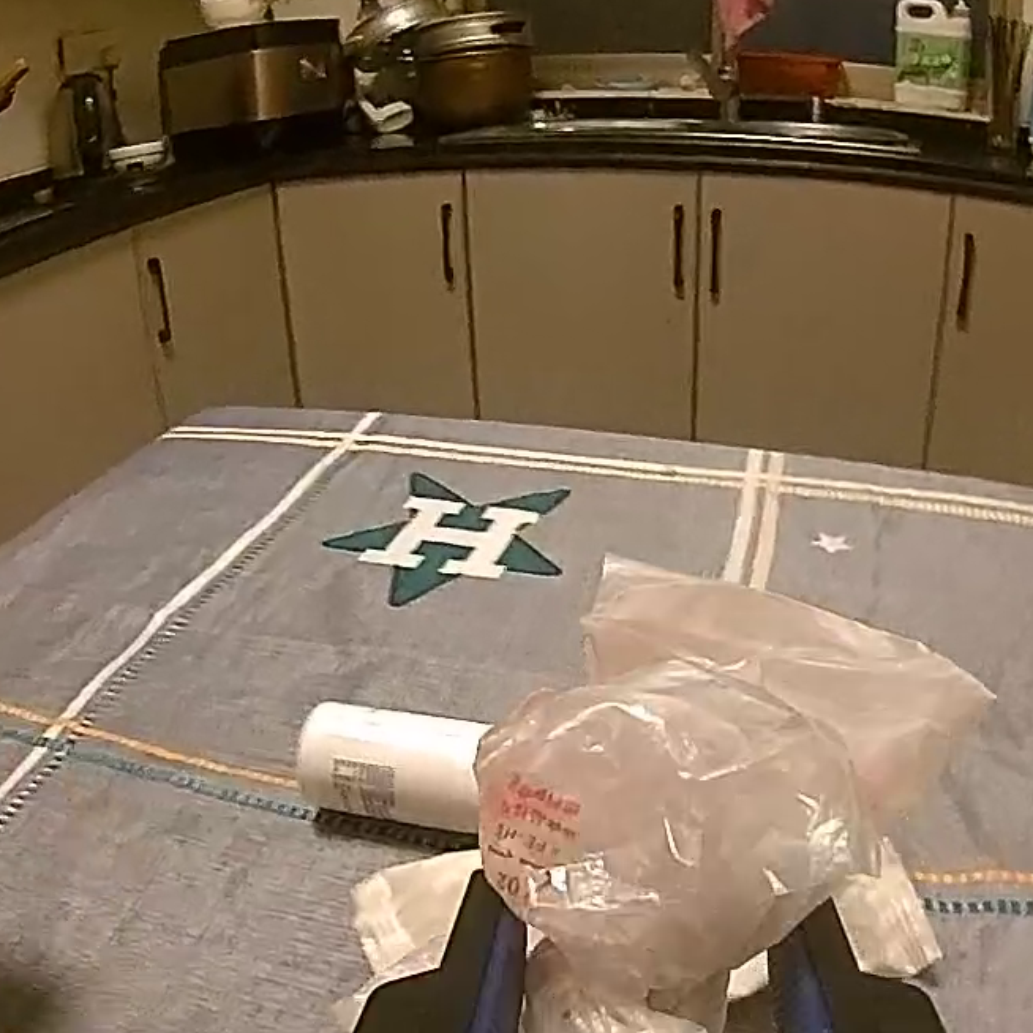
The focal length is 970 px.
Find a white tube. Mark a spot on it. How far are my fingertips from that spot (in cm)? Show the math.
Where the fingertips would meet: pixel (645, 914), depth ~ 12.9 cm
White tube: pixel (379, 765), depth ~ 24.7 cm
Ahead = object depth - fingertip depth = 24.7 - 12.9 = 11.8 cm
Right of the fingertips ~ -6.9 cm
Down from the fingertips ~ -0.6 cm
Straight-line distance = sqrt(ahead**2 + right**2 + down**2) = sqrt(11.8**2 + (-6.9)**2 + (-0.6)**2) = 13.7 cm
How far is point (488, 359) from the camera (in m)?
1.519
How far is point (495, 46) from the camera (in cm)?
152.6
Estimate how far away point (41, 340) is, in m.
1.011
